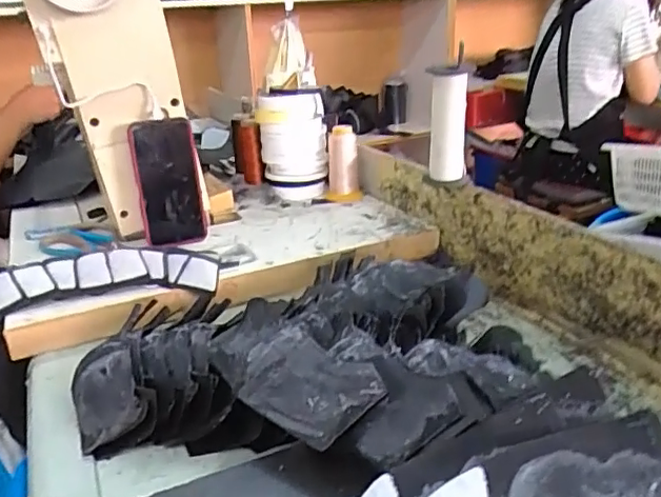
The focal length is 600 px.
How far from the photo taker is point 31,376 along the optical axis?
2.044ft

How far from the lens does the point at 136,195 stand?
82.3cm

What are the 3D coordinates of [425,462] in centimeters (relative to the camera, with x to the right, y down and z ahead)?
(5.9, 13.3, 37.5)

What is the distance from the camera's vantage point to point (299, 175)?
977 millimetres

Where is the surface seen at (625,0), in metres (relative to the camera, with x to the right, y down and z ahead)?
(0.780, -0.655, 1.590)

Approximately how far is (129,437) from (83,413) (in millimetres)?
64

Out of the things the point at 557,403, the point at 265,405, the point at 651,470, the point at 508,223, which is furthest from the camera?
the point at 508,223

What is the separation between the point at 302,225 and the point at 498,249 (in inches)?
10.99

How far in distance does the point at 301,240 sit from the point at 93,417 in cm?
37.3

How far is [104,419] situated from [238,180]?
2.150ft

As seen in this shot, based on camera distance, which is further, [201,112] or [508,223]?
[201,112]

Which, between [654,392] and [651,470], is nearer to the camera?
[651,470]

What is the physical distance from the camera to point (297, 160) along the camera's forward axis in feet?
3.172

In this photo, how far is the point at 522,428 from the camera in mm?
384

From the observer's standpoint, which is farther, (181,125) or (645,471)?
(181,125)

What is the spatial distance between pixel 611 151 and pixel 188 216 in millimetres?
926

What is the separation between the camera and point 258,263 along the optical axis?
74.5cm

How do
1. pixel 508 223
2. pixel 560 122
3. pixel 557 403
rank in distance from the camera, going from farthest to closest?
1. pixel 560 122
2. pixel 508 223
3. pixel 557 403

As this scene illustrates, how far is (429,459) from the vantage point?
1.240ft

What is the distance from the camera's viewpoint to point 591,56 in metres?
1.676

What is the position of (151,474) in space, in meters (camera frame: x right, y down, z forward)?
(-0.141, 0.177, 0.472)

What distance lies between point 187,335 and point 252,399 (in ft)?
0.486

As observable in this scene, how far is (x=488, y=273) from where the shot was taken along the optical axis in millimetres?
748
